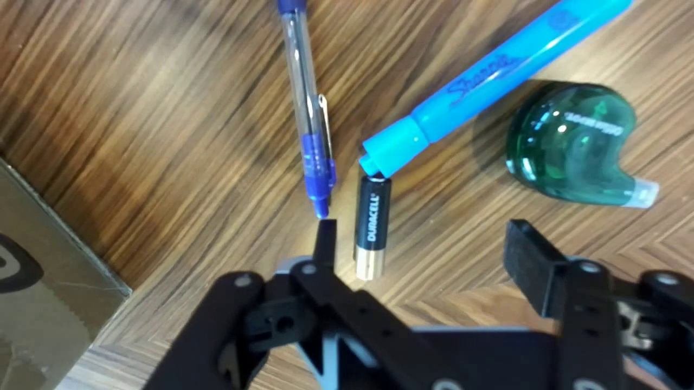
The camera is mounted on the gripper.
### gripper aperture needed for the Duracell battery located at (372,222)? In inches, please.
0.6 in

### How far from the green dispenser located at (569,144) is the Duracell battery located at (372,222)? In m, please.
0.090 m

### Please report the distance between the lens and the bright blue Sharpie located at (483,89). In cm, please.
16.0 cm

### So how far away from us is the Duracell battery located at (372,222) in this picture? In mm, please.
182 mm

